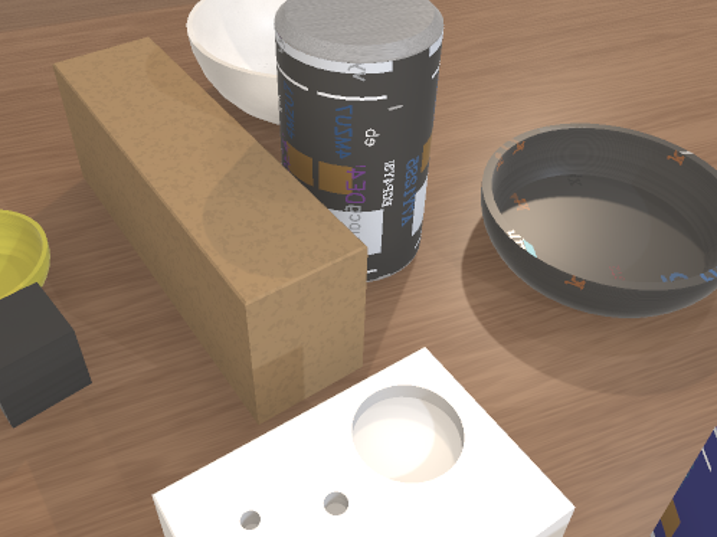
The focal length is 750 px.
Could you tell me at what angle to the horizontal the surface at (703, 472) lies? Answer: 90°
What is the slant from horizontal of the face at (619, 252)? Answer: 0°
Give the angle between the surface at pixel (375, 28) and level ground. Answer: 0°
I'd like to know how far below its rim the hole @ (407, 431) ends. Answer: 0.006 metres
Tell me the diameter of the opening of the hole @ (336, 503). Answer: 0.007 metres
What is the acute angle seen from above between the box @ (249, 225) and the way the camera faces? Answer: 37°
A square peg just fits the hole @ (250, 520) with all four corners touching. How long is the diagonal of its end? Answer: 0.005 metres
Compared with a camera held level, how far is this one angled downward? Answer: 45°
